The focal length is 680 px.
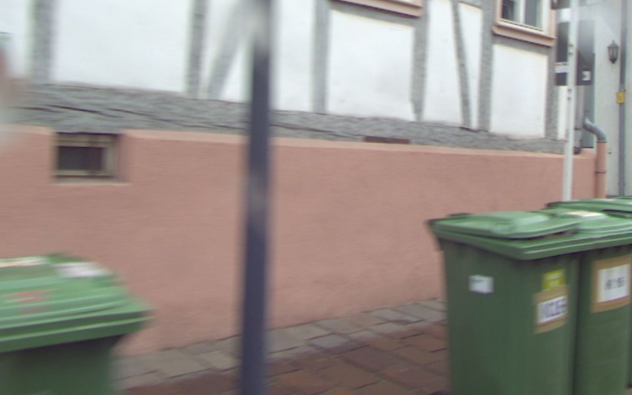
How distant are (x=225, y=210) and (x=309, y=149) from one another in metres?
0.84

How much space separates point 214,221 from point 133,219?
0.61 meters

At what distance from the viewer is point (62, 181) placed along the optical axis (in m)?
4.14

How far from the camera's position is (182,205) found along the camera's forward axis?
4639 mm

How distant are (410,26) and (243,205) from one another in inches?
92.1

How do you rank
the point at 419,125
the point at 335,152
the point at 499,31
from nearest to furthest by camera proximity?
the point at 335,152
the point at 419,125
the point at 499,31

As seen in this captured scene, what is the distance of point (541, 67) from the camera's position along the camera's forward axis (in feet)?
23.7

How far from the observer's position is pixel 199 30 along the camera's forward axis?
15.5ft

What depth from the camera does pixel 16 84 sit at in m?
4.05

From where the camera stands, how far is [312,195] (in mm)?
5301

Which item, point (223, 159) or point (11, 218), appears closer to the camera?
point (11, 218)

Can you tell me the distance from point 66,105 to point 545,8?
5.33 meters

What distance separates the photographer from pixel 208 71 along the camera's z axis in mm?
4836

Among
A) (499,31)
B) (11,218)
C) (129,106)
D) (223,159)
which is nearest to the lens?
(11,218)

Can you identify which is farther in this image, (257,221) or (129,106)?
(257,221)

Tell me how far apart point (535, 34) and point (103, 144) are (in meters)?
4.75

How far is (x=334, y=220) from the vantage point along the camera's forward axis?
549cm

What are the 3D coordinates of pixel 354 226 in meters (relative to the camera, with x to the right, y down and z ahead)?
(0.32, 0.23, 5.61)

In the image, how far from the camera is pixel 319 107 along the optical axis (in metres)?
5.47

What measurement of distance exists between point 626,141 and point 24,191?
11086 millimetres

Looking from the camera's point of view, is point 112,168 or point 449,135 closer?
point 112,168

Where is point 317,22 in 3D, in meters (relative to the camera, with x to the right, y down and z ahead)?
(0.01, -1.36, 5.37)

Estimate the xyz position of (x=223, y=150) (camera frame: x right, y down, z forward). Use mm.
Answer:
(-653, -325, 4787)
